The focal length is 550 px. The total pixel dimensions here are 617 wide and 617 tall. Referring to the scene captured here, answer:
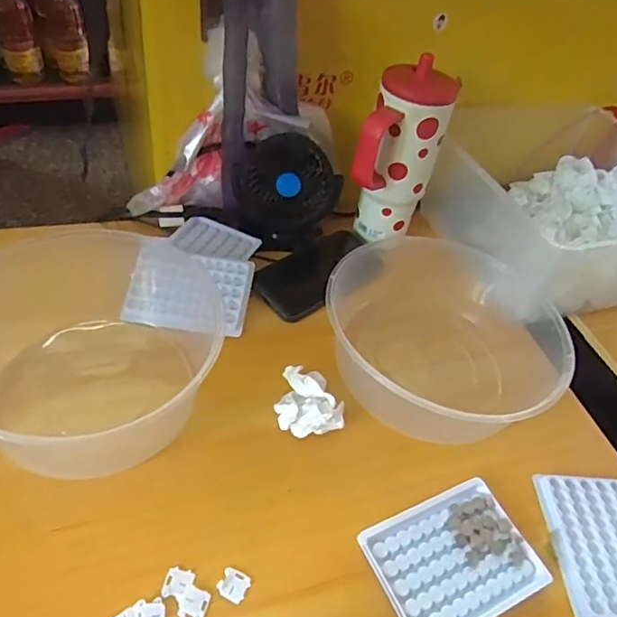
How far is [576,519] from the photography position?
495 mm

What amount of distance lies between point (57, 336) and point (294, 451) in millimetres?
265

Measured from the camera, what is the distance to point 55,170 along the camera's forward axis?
1.78 m

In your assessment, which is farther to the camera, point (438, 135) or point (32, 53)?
point (32, 53)

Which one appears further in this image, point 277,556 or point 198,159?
point 198,159

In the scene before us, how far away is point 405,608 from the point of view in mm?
417

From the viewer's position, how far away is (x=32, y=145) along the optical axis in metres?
1.85

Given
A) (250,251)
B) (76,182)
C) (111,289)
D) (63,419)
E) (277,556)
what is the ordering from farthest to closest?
(76,182) > (250,251) > (111,289) > (63,419) > (277,556)

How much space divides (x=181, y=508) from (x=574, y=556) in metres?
0.34

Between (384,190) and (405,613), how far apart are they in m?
0.45

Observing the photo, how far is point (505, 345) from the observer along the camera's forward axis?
2.069 ft

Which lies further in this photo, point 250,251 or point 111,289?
point 250,251

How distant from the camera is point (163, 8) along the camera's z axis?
54.2 cm

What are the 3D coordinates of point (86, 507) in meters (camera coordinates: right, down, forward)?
(-0.181, 0.162, 0.453)

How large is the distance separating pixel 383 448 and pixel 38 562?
0.30m

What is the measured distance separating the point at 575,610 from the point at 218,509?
301 millimetres

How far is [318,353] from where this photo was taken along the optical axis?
574mm

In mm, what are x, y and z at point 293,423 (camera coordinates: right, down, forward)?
(-14, 106, 512)

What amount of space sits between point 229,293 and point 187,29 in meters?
0.27

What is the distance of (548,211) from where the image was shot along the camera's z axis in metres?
0.78

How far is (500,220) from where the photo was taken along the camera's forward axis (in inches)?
24.94

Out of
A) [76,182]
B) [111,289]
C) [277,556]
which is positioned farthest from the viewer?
[76,182]

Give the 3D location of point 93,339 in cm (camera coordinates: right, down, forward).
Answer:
(-21.8, 3.1, 56.4)
